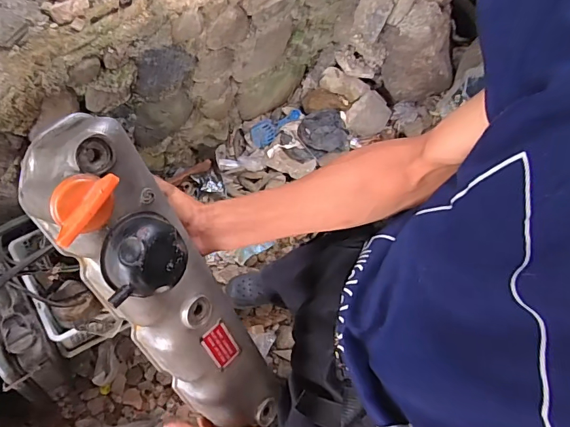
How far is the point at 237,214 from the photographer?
0.477 meters

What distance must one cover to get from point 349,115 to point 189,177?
0.703 meters

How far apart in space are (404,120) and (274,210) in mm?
1385

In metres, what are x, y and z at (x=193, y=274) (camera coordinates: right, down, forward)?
(-0.108, 0.070, 0.466)

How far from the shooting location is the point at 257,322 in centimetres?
148.0

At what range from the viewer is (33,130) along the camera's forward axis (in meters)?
1.022

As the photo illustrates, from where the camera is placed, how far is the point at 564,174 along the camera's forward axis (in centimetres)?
24.6

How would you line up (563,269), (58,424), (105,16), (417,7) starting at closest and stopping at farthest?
1. (563,269)
2. (105,16)
3. (58,424)
4. (417,7)

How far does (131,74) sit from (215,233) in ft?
2.751

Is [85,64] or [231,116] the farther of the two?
[231,116]

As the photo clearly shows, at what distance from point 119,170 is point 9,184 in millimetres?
978

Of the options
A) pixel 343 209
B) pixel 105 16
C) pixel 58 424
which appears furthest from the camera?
pixel 58 424

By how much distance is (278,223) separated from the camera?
18.87 inches

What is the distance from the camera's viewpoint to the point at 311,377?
0.552 meters

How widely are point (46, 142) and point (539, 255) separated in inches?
15.65

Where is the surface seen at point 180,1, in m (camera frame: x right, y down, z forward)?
(-0.296, -0.598, 1.084)

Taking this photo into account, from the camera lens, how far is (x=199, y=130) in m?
1.518

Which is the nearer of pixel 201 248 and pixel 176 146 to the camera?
pixel 201 248

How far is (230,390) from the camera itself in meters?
0.541

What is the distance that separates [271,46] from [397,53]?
47.0cm

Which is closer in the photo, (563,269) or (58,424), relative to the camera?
(563,269)

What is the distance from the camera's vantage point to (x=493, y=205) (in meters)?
0.295

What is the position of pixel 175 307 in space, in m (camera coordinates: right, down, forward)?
(-0.125, 0.104, 0.451)
